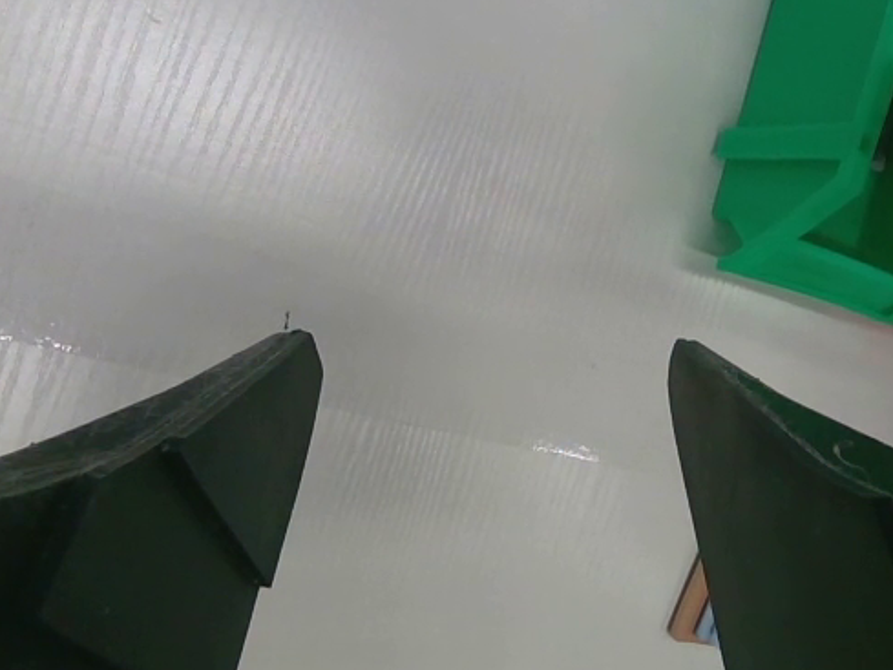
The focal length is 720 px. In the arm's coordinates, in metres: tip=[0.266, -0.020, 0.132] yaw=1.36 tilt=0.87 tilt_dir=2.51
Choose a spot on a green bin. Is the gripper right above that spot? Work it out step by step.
Green bin: at (844, 172)
Going straight down, the gripper lands at: (354, 277)
Gap right in the picture: about 0.160 m
Gap up in the picture: about 0.039 m
Picture right, in the arm's axes = (cos(yaw), sin(yaw)) = (cos(1.36), sin(1.36)) = (0.209, 0.978)
Picture up, in the arm's axes = (-sin(yaw), cos(yaw)) = (-0.978, 0.209)
Move = gap right * picture right + gap up * picture up = 0.160 * (0.209, 0.978) + 0.039 * (-0.978, 0.209) = (-0.005, 0.165) m
New position = tip + move = (0.266, -0.020) + (-0.005, 0.165) = (0.261, 0.145) m
Length of the move = sqrt((-0.005)^2 + 0.165^2) = 0.165 m
Lined up (within 0.02 m)? 0.165 >= 0.02, so no
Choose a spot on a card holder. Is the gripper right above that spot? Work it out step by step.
Card holder: at (698, 628)
Going straight down, the gripper lands at: (354, 277)
Gap right in the picture: about 0.169 m
Gap up in the picture: about -0.186 m
Picture right, in the arm's axes = (cos(yaw), sin(yaw)) = (cos(1.36), sin(1.36)) = (0.209, 0.978)
Picture up, in the arm's axes = (-sin(yaw), cos(yaw)) = (-0.978, 0.209)
Move = gap right * picture right + gap up * picture up = 0.169 * (0.209, 0.978) + (-0.186) * (-0.978, 0.209) = (0.217, 0.126) m
New position = tip + move = (0.266, -0.020) + (0.217, 0.126) = (0.483, 0.106) m
Length of the move = sqrt(0.217^2 + 0.126^2) = 0.251 m
Lined up (within 0.02 m)? 0.251 >= 0.02, so no
